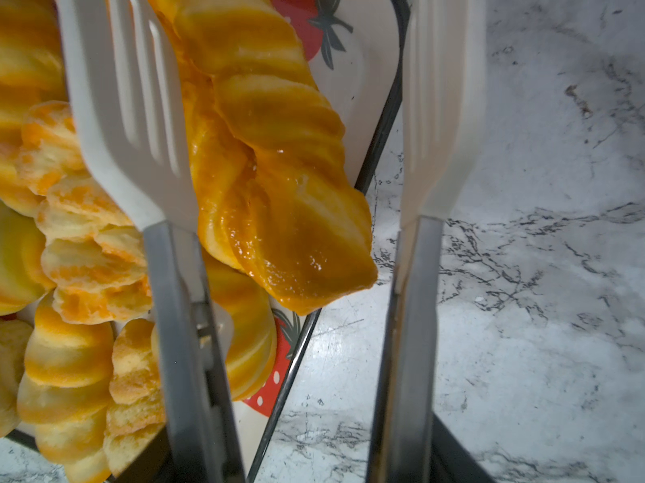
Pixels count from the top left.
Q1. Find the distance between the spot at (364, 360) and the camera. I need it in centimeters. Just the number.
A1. 18.6

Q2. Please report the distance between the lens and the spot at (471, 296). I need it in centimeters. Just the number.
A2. 17.2

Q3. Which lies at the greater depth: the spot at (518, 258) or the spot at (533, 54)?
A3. spot at (518, 258)

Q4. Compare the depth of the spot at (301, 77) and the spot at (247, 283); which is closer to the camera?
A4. spot at (301, 77)

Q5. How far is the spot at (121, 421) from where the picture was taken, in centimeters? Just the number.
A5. 15.7

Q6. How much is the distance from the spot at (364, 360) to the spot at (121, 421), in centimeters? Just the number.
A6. 15.2

